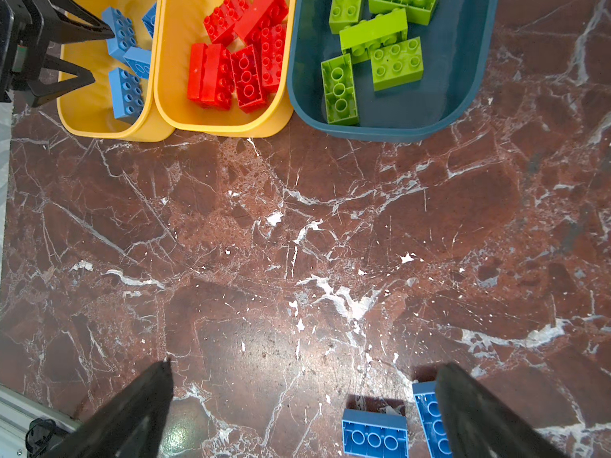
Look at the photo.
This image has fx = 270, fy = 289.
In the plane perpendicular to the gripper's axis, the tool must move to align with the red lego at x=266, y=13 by 34 mm left and 146 mm up.
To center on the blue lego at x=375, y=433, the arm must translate right.
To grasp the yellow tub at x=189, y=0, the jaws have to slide left.
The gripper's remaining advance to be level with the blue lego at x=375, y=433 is 90 mm.
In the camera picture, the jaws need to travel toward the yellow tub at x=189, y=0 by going up.
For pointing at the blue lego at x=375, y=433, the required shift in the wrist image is down.
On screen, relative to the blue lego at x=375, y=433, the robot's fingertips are higher.
